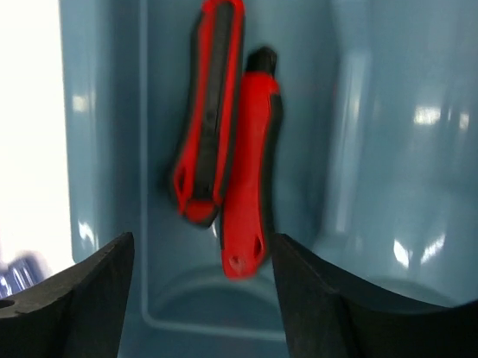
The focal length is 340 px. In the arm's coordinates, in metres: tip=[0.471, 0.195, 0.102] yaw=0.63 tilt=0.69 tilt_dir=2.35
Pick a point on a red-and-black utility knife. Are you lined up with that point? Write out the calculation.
Red-and-black utility knife: at (202, 167)
Spot straight below the gripper: (215, 208)
Error right in the picture ≈ -0.006 m
Error up in the picture ≈ 0.027 m
Picture right, in the arm's axes = (cos(yaw), sin(yaw)) = (cos(0.63), sin(0.63)) = (0.808, 0.589)
Picture up, in the arm's axes = (-sin(yaw), cos(yaw)) = (-0.589, 0.808)
Move = error right × picture right + error up × picture up = -0.006 × (0.808, 0.589) + 0.027 × (-0.589, 0.808) = (-0.021, 0.018) m
New position = tip + move = (0.471, 0.195) + (-0.021, 0.018) = (0.450, 0.213) m
Length of the move = √((-0.021)² + 0.018²) = 0.028 m
Lined up (within 0.02 m)? 0.028 ≥ 0.02, so no
